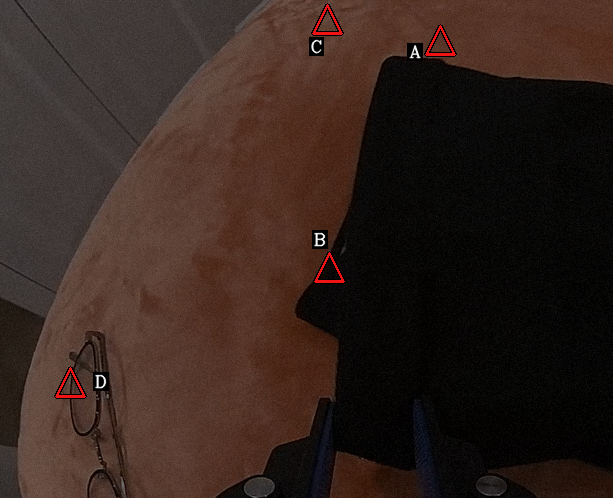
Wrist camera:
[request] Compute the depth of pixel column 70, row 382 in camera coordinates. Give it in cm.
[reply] It's roughly 21.1 cm from the lens.
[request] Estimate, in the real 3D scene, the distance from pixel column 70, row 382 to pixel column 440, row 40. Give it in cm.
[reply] Estimated: 34.5 cm.
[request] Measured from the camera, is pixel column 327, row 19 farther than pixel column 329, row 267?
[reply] Yes.
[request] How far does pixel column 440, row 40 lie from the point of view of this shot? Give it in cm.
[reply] Roughly 26.1 cm from the viewpoint.
